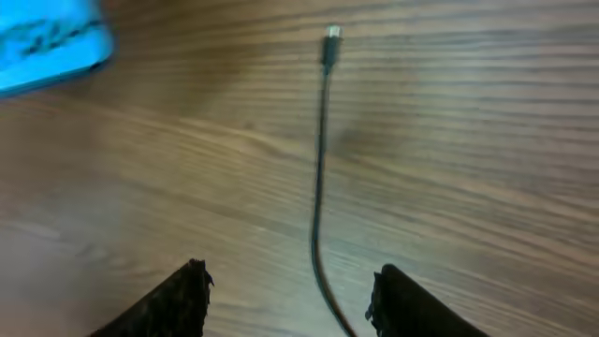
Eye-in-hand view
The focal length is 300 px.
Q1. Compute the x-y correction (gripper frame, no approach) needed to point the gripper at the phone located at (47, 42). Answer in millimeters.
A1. 79 millimeters left and 67 millimeters up

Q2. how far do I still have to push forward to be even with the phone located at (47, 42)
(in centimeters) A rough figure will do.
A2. 3 centimeters

